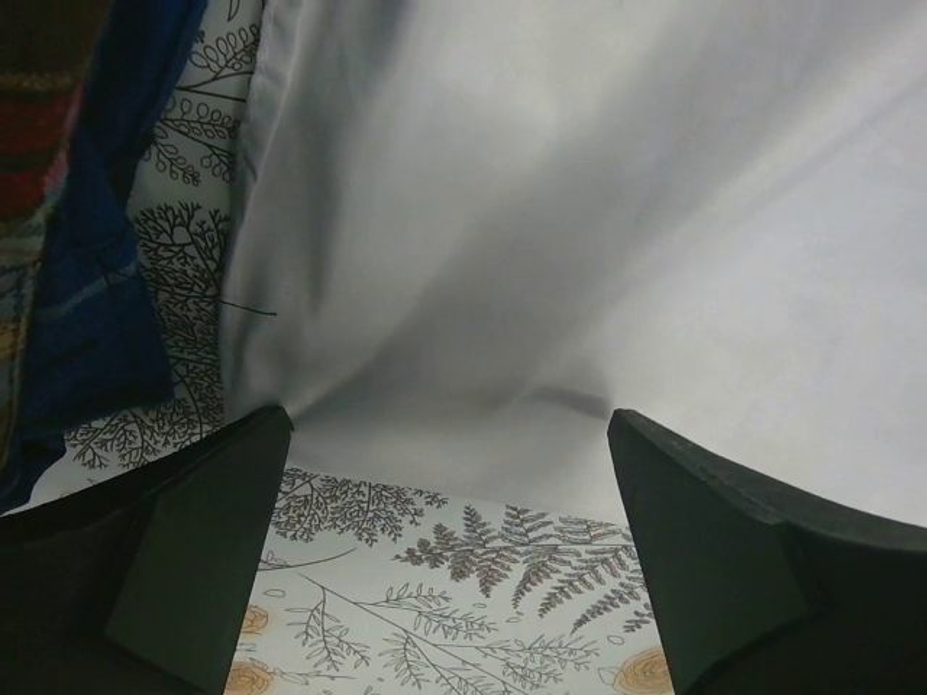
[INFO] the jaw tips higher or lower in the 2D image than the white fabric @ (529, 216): lower
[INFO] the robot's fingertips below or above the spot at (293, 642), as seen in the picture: above
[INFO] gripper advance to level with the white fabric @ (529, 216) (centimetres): 2.4
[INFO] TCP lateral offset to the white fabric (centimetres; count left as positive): -1.9
